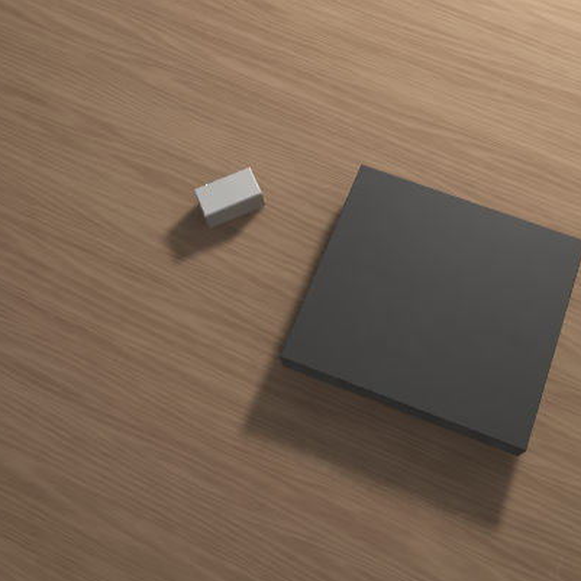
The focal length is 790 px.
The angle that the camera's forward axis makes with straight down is 18°.
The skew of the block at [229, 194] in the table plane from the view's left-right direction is 23°.
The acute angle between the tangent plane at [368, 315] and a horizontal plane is 0°.
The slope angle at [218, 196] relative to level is 0°.
